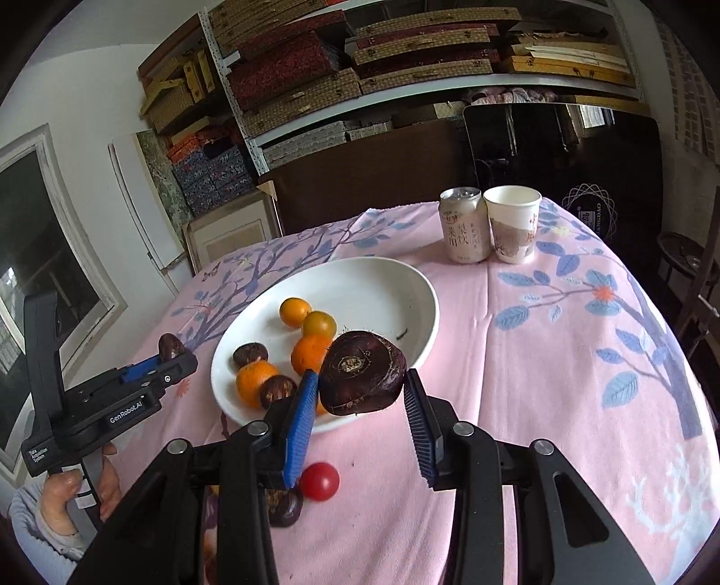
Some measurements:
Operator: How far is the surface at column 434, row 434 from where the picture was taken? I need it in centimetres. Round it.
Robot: 8
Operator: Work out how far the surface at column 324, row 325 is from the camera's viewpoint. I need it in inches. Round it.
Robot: 11
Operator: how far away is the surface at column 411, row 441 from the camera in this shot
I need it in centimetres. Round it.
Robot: 19
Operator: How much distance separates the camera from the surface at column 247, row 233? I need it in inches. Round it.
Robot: 48
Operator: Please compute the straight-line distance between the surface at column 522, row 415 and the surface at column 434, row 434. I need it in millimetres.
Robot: 141
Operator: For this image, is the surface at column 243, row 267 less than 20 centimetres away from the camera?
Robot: Nope
